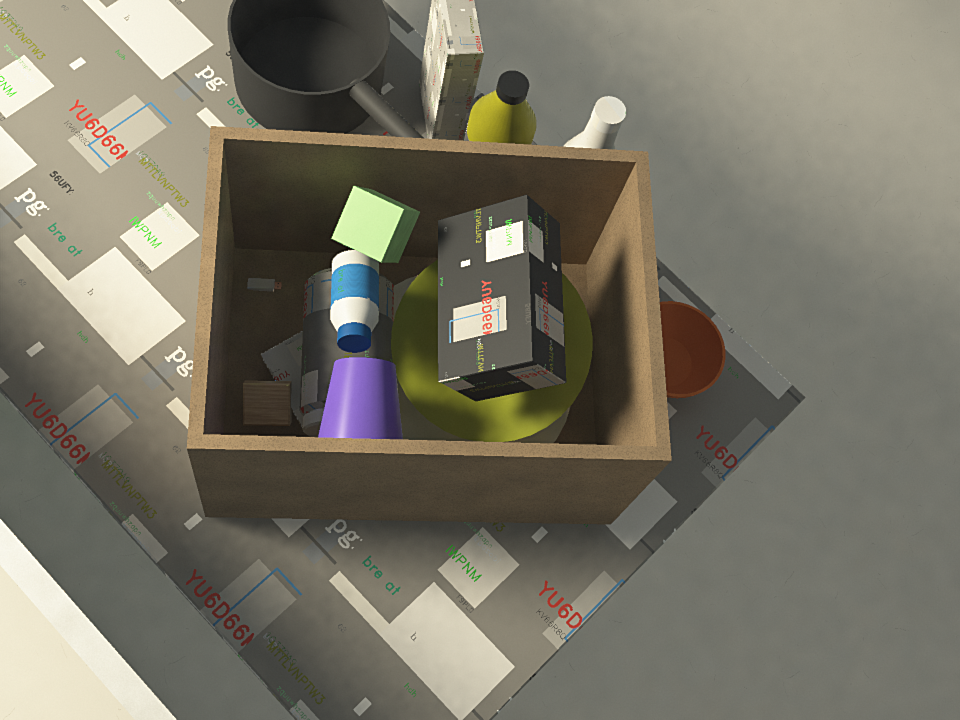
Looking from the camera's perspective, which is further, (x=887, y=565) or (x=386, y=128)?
(x=887, y=565)

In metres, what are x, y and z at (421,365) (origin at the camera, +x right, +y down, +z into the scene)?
(-0.056, 0.005, 1.184)

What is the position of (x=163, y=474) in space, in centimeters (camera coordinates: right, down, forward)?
(-30.7, 11.1, 120.8)

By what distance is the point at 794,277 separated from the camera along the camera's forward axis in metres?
2.384

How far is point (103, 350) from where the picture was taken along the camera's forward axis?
1246 mm

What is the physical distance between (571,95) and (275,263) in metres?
1.302

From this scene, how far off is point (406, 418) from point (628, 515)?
24.5cm

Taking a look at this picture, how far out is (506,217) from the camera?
1.109m

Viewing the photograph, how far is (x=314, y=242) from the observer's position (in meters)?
1.293

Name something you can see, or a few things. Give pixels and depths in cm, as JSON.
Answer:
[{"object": "pot", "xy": [313, 63], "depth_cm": 139.8}, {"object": "cube", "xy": [375, 225], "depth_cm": 110.5}]

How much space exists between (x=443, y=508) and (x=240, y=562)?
201mm

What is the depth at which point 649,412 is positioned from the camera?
107.7 cm

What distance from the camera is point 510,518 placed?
4.008 feet

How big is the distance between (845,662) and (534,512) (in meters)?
1.140

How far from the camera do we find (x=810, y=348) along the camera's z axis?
2332 millimetres

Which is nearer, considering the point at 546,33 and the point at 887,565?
the point at 887,565

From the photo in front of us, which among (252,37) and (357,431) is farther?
(252,37)

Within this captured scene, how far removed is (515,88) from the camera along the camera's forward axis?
1172 mm
